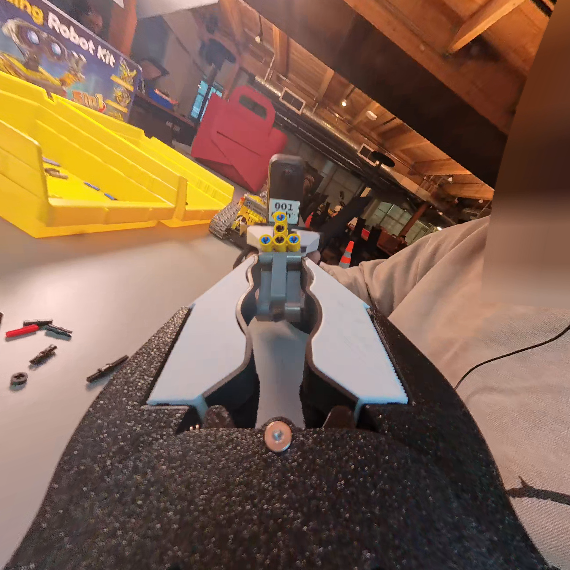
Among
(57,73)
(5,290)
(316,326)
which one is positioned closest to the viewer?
(316,326)

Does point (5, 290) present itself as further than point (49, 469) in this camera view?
Yes

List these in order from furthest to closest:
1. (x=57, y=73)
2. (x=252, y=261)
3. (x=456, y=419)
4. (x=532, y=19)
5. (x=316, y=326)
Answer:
(x=532, y=19) → (x=57, y=73) → (x=252, y=261) → (x=316, y=326) → (x=456, y=419)

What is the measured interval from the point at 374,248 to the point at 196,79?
4191mm

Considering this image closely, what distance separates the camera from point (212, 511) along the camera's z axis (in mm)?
42

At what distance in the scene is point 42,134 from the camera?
420 millimetres

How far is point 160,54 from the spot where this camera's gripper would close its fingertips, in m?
5.146

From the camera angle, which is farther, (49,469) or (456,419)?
(49,469)

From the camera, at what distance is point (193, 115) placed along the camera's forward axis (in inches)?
162.93

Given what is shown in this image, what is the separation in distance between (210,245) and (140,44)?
4.599 meters

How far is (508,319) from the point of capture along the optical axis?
207 millimetres

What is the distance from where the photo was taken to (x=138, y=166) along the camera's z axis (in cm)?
40.9

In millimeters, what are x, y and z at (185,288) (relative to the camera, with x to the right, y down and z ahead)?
(-135, 5, 324)

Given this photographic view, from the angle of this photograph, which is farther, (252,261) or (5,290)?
(5,290)

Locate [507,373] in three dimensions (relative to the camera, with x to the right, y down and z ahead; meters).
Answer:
(0.173, 0.069, 0.185)

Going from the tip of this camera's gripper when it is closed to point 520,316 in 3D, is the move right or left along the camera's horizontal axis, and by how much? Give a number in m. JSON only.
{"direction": "right", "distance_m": 0.198}

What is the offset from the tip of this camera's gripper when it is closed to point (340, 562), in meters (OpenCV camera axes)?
(0.009, 0.057, -0.116)

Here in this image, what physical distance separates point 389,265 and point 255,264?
1.131 ft

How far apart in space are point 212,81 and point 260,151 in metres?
4.566

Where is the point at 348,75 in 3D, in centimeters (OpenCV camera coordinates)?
(86.9, -287.2, 327.9)

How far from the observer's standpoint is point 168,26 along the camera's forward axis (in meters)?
3.622

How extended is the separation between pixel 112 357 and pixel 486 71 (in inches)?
187.75

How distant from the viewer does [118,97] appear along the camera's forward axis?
52.4 cm

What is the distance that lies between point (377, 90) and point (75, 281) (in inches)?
171.59

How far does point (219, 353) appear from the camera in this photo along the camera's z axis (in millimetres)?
76

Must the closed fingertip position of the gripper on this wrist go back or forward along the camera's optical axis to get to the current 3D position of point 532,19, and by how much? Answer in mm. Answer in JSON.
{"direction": "forward", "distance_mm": 2231}

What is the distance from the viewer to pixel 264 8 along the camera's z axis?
120.56 inches
